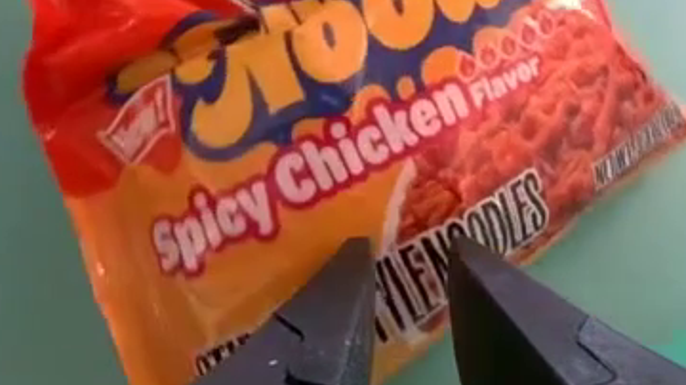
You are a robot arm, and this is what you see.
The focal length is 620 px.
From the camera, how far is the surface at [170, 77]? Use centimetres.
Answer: About 10.8 centimetres.
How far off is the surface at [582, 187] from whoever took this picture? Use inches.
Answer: Maybe 4.9 inches.
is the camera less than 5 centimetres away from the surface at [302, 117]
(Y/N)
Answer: N
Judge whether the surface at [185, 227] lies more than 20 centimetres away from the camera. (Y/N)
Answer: N
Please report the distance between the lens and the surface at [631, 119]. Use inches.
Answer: 5.1 inches from the camera.
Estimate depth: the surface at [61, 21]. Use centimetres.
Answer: Estimated at 10.9 centimetres.
